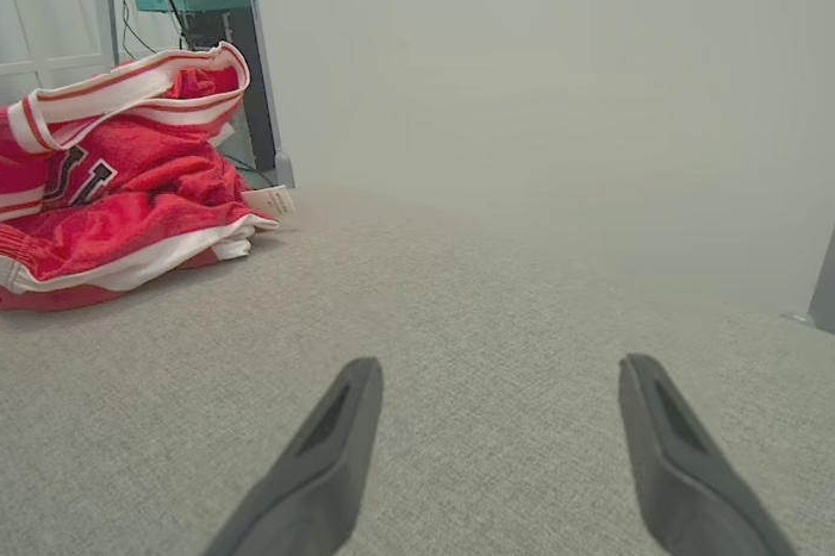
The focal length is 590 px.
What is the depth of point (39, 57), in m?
2.239
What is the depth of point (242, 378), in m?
0.265
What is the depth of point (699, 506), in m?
0.073
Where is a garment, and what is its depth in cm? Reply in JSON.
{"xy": [75, 183], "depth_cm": 35.1}
